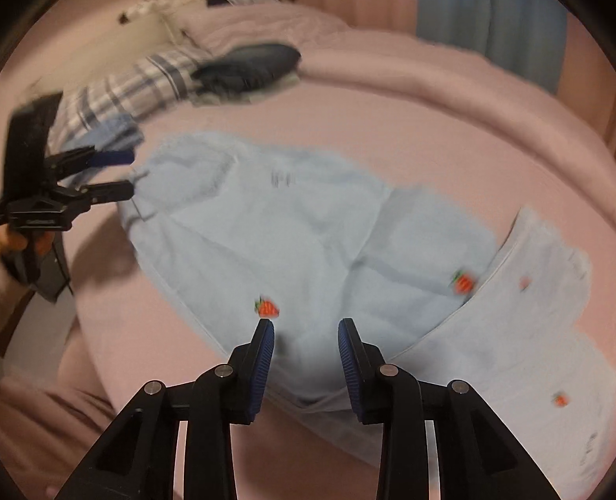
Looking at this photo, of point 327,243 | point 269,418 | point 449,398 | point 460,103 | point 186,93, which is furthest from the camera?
point 186,93

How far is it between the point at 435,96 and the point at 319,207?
40.3 cm

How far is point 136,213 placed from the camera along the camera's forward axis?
0.242 meters

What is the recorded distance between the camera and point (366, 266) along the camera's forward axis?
0.589ft

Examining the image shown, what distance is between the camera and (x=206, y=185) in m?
0.256

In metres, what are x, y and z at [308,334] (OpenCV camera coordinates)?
(0.000, 0.057, 0.156)

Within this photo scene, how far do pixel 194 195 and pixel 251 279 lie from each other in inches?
5.22

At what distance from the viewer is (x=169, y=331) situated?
17.1 cm

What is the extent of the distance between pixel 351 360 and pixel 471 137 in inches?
18.23

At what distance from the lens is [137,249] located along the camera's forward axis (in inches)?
8.65

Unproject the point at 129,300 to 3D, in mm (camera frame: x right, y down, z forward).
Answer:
(-176, 48, 190)

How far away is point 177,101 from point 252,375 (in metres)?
0.792

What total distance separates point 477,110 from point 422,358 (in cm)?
47.7

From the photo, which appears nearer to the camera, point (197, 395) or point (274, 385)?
point (197, 395)

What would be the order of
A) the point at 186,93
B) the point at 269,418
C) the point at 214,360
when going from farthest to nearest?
1. the point at 186,93
2. the point at 214,360
3. the point at 269,418

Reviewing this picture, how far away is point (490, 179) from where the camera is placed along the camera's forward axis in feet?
0.888

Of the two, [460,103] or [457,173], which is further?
[460,103]

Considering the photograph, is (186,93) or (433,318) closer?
(433,318)

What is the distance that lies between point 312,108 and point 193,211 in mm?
322

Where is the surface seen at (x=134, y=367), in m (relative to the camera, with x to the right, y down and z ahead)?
(-0.148, 0.099, 0.150)

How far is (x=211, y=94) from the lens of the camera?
0.473 m

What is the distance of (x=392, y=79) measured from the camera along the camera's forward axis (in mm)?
408

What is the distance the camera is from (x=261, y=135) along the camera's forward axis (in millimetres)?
357
